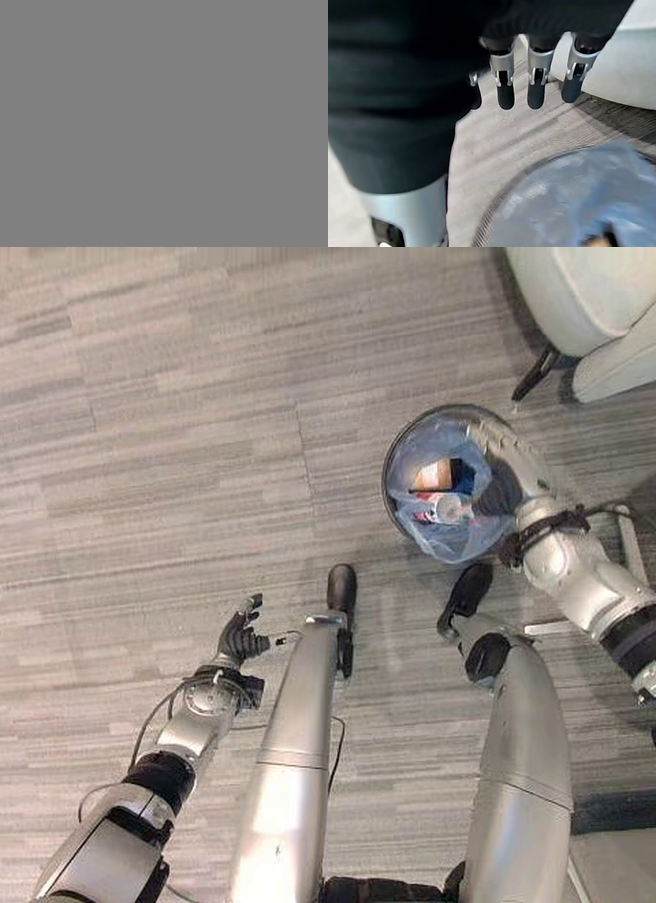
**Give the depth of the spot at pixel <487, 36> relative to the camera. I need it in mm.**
78

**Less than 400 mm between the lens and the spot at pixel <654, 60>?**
Yes.

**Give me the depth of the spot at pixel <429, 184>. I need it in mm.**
71

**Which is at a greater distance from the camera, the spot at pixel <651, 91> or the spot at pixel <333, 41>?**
spot at pixel <651, 91>

